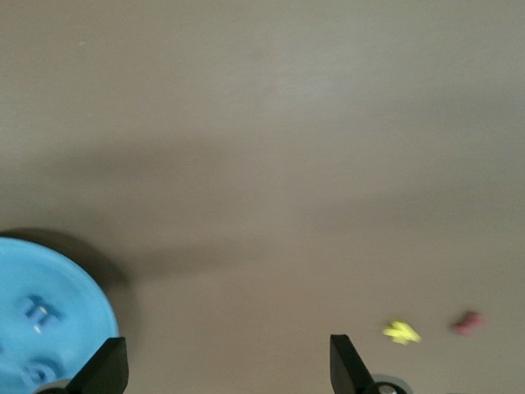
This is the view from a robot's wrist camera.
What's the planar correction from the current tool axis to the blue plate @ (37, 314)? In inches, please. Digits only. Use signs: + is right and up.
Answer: [-7.6, -2.1]
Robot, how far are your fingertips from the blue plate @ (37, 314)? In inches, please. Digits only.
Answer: 10.1
